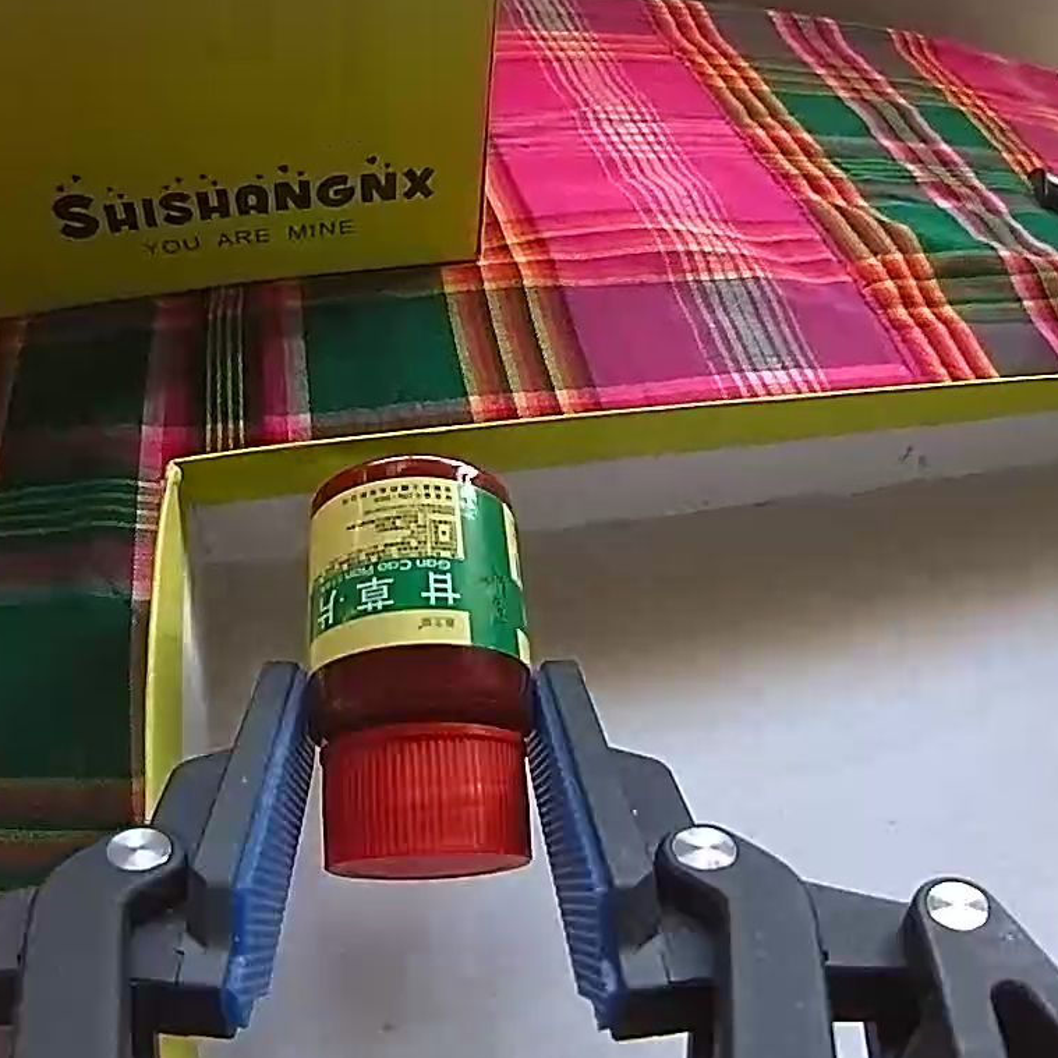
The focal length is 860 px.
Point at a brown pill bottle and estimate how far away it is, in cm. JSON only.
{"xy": [417, 630], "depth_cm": 10.6}
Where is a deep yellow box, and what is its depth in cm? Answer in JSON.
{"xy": [193, 59], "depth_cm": 16.5}
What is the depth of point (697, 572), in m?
0.166
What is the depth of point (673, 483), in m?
0.165
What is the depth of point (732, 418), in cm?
15.4
